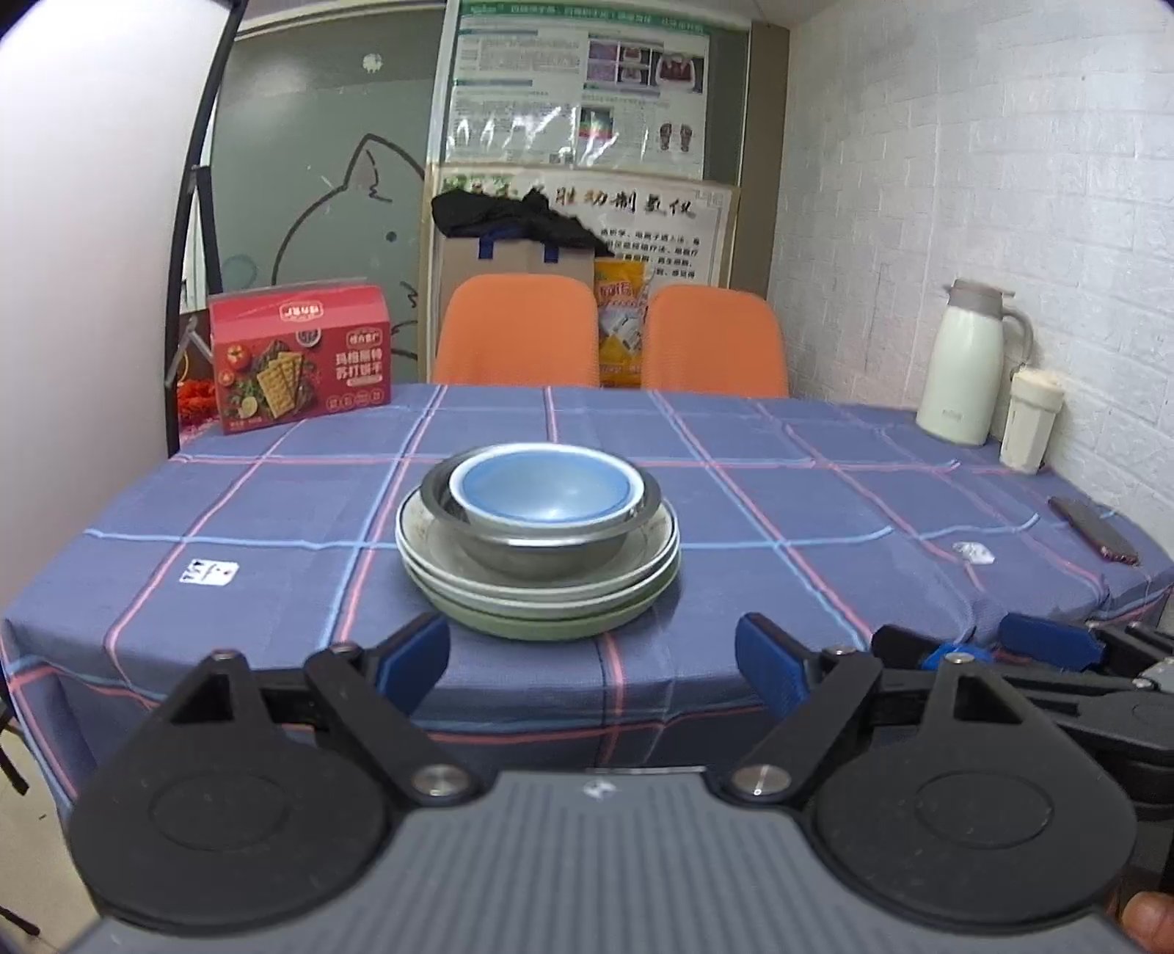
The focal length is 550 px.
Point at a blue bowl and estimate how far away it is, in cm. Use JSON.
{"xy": [532, 488], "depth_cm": 36.8}
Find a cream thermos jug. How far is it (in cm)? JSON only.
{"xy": [963, 379], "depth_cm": 70.5}
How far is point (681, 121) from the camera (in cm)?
141.0
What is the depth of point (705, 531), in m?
0.422
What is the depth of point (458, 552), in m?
0.316
